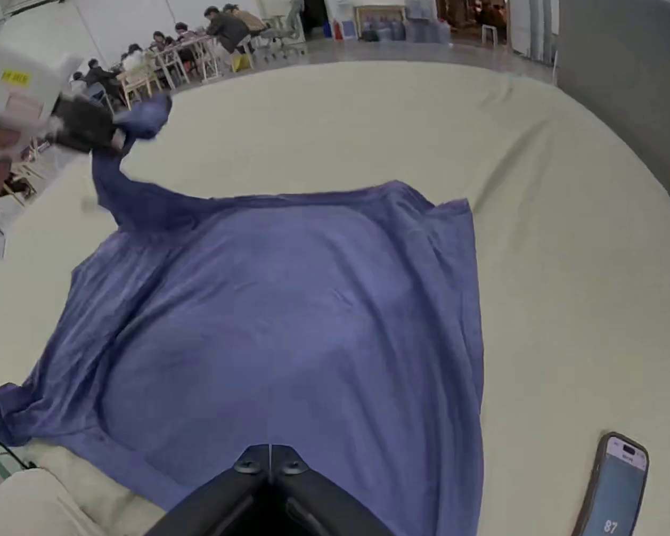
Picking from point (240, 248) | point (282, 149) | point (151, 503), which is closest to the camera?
point (151, 503)

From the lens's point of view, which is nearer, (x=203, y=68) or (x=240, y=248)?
(x=240, y=248)

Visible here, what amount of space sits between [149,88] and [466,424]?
6.170m

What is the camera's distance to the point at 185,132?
74.2cm

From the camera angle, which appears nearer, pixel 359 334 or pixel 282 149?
pixel 359 334

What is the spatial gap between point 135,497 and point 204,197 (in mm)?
441

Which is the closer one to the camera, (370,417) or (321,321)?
(370,417)

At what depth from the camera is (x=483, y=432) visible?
0.680ft

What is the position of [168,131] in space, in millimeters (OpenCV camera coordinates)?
(-490, -452, 798)

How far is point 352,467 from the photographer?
195 millimetres

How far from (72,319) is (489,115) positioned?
35.74 inches

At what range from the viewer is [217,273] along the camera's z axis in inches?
13.39

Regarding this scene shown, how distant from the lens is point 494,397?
226 millimetres

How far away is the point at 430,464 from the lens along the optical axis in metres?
0.193

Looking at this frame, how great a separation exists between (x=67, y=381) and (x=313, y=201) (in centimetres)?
39.0

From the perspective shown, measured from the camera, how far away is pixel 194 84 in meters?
4.147

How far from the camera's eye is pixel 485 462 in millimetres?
191

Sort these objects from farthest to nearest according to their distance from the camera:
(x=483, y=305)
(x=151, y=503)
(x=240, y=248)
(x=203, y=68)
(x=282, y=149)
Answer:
(x=203, y=68), (x=282, y=149), (x=240, y=248), (x=483, y=305), (x=151, y=503)

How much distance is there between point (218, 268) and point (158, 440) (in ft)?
0.684

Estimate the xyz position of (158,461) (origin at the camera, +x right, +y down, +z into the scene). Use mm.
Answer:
(-148, 167, 192)

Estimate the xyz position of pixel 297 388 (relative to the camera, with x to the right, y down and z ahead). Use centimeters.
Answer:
(-2.9, 10.1, 23.9)

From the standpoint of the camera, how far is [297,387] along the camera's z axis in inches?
9.45

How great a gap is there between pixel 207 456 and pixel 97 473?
126mm
